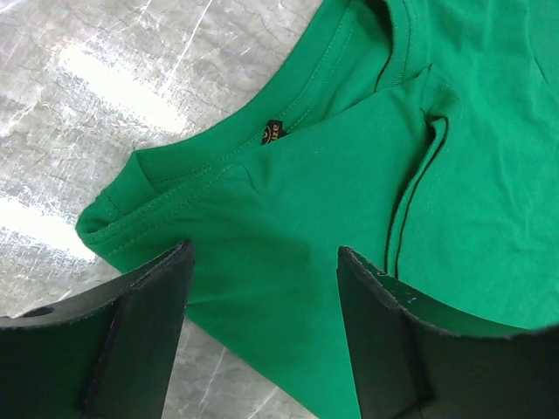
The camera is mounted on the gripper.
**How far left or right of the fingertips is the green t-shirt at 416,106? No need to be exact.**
Right 9cm

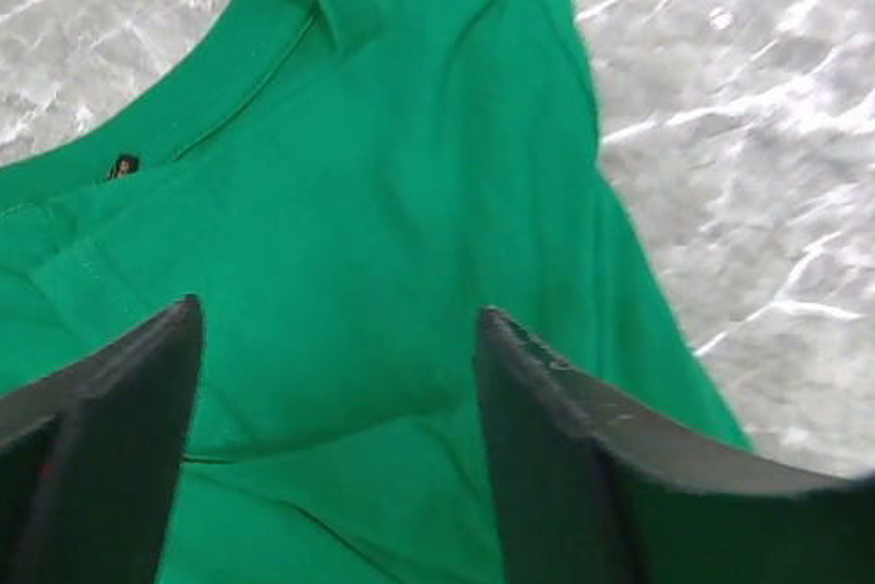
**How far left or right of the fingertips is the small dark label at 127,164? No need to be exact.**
Left 7cm

